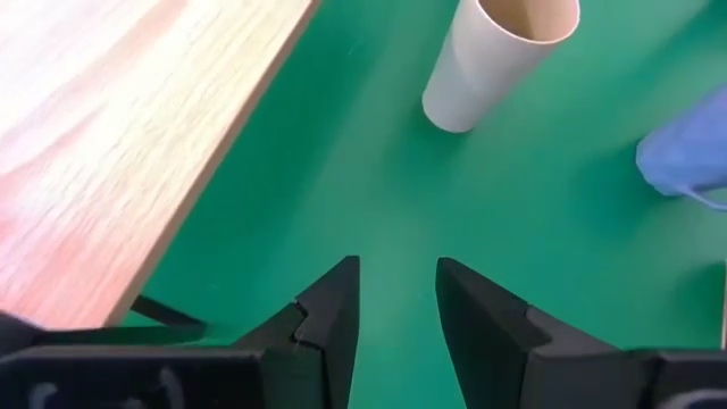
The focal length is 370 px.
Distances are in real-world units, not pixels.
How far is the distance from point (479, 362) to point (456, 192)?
28.5cm

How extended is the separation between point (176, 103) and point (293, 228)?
0.16 meters

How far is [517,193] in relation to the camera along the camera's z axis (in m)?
0.36

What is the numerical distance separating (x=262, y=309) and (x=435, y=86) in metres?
0.24

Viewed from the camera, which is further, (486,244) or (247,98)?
(486,244)

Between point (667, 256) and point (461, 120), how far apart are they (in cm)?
25.9

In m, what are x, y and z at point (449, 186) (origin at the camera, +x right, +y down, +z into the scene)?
(0.079, -0.020, 0.351)

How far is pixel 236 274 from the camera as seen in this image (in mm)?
291

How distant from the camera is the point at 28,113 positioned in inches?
6.30

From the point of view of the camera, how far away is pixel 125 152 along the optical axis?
0.532 ft

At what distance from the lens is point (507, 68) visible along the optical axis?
0.876ft

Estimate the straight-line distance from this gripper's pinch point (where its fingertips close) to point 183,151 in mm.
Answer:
118

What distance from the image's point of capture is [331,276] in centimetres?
9.0

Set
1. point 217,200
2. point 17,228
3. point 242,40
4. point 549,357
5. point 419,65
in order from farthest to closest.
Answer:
1. point 419,65
2. point 217,200
3. point 242,40
4. point 17,228
5. point 549,357

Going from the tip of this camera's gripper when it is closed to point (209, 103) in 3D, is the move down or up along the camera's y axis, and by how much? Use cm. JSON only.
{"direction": "up", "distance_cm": 6.9}

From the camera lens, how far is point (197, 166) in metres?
0.17

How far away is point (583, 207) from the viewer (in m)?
0.37

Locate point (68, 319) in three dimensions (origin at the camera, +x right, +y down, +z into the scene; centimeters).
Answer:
(-11.4, 4.3, 13.9)

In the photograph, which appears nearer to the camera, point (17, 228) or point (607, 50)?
point (17, 228)

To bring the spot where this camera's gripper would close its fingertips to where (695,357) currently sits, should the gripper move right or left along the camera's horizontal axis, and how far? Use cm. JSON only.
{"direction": "right", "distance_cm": 2.1}

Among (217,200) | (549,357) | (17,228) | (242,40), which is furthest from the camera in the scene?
(217,200)

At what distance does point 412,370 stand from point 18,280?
25.3 centimetres

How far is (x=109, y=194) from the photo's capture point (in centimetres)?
15.6

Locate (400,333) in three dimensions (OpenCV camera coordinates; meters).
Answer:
(0.028, 0.103, 0.301)

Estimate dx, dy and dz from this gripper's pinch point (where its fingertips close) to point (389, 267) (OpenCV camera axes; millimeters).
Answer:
(9, 32, 206)

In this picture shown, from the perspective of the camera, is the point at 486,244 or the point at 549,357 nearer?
the point at 549,357

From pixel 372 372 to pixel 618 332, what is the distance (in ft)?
0.78
